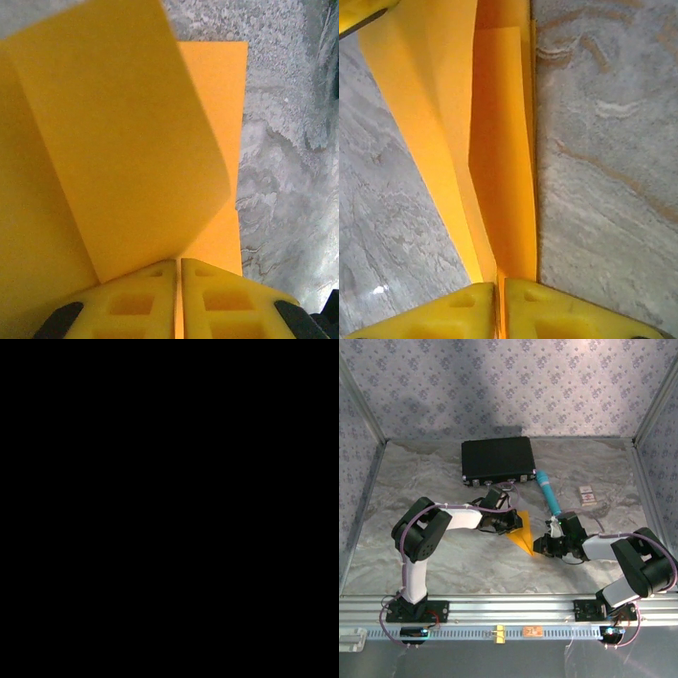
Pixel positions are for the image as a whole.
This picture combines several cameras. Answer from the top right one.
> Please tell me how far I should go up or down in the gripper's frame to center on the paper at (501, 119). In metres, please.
up: 0.042
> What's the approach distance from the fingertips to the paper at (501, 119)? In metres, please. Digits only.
0.015
